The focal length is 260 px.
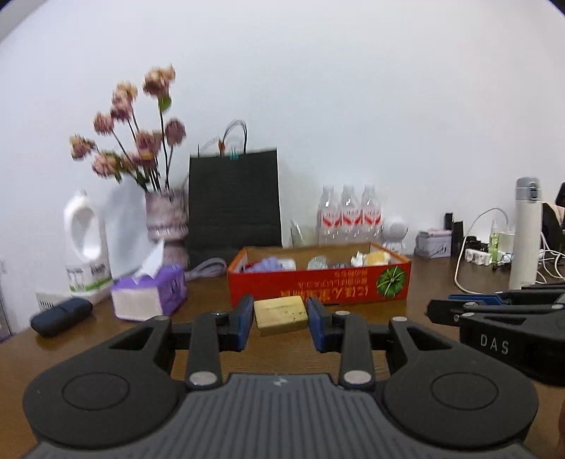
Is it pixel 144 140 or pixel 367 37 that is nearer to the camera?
pixel 144 140

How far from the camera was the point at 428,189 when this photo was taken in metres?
0.775

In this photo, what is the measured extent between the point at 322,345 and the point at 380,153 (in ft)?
2.590

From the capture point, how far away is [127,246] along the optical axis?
820 millimetres

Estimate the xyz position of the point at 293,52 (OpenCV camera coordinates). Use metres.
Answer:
(0.037, -0.617, 0.725)

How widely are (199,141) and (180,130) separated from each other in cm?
16.5

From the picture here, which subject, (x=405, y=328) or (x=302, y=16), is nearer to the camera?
(x=405, y=328)

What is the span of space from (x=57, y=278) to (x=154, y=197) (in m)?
0.718

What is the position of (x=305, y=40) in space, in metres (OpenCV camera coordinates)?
(0.079, -0.674, 0.717)

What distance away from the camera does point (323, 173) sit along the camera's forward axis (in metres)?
0.778

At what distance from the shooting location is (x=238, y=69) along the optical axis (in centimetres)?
73.5

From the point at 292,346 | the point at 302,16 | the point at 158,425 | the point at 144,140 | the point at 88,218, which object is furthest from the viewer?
the point at 302,16

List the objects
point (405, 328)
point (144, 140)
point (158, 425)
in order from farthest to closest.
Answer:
point (144, 140) → point (405, 328) → point (158, 425)

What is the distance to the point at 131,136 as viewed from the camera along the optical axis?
76.1 centimetres

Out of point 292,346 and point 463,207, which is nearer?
point 292,346

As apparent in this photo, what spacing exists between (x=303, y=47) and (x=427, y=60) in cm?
47.1

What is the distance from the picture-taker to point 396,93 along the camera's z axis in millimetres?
735

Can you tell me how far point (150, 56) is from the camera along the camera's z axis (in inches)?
28.51

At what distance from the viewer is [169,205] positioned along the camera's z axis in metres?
0.684

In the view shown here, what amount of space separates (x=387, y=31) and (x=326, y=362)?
41.58 inches

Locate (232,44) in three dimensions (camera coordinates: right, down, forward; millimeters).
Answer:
(-171, -665, 721)

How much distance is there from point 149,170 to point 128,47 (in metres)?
0.632

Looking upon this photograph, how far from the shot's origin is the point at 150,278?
0.394 metres
